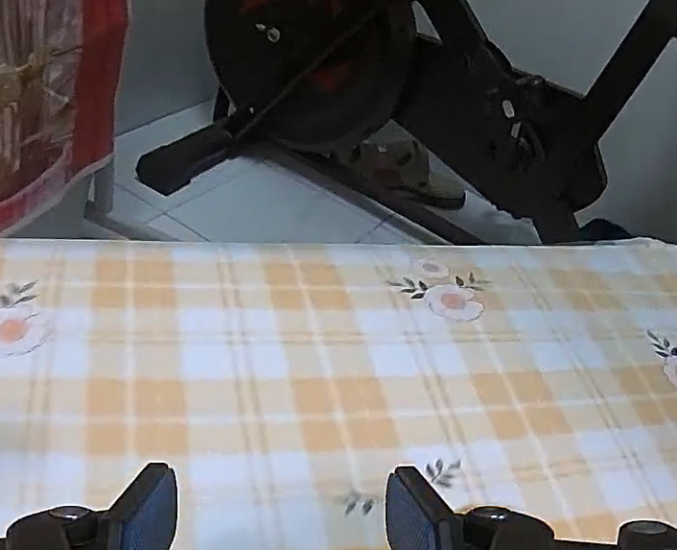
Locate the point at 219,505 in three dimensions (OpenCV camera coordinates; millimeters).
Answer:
(-52, 102, 304)

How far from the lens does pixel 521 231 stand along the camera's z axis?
1441 millimetres

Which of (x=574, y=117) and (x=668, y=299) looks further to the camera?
(x=574, y=117)

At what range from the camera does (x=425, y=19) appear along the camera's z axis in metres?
1.25

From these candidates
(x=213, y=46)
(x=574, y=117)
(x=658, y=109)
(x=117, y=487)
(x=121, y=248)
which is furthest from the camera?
(x=213, y=46)

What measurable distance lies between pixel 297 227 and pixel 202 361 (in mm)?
1005

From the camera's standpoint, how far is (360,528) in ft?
1.01

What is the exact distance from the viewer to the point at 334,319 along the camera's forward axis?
1.377 feet

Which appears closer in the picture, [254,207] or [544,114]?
[544,114]

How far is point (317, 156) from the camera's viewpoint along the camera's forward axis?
4.852 ft

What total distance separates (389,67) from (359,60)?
0.06 m

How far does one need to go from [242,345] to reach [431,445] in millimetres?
116

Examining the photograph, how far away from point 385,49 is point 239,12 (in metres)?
0.33

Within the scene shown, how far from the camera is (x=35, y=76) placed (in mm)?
811

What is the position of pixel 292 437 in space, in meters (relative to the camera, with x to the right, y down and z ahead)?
(-0.022, 0.079, 0.344)

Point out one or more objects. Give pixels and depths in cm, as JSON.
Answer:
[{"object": "exercise bike", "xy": [448, 25], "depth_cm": 115.4}, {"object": "flowered checked tablecloth", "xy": [198, 372], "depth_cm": 36.4}]

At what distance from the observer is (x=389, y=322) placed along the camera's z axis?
428mm

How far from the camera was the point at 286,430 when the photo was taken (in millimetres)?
346
